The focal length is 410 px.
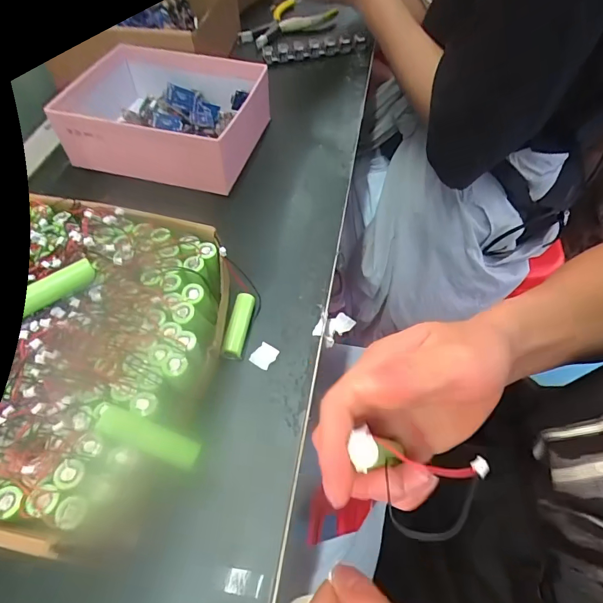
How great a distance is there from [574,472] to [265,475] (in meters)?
0.175

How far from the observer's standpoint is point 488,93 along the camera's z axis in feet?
1.568

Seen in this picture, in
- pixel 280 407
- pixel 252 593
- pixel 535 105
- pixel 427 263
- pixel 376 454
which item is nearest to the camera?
pixel 376 454

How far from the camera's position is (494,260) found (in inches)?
26.91

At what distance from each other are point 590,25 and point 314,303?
1.302 feet

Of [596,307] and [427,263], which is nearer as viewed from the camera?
[596,307]

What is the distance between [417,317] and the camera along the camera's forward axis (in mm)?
690

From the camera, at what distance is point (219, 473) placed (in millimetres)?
231

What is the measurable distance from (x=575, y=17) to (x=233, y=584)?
55.6 centimetres

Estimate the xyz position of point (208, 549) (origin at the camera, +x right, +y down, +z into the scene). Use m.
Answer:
(-0.050, 0.133, 0.218)

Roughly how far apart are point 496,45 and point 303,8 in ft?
0.972

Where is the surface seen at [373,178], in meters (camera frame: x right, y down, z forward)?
(0.113, -0.193, 0.637)

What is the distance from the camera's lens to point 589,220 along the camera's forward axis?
92.2cm

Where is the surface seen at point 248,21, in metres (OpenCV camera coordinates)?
(-0.078, -0.410, 0.595)

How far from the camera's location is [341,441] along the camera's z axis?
0.182 meters

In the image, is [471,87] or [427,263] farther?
[427,263]

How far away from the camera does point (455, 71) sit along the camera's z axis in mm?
469

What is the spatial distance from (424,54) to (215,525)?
61.1 centimetres

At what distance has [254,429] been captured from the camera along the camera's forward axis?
0.828ft

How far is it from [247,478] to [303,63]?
48.7 cm

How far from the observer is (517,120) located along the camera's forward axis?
48.0cm

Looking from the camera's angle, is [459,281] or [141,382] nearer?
[141,382]

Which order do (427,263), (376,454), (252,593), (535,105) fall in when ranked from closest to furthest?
(376,454) < (252,593) < (535,105) < (427,263)
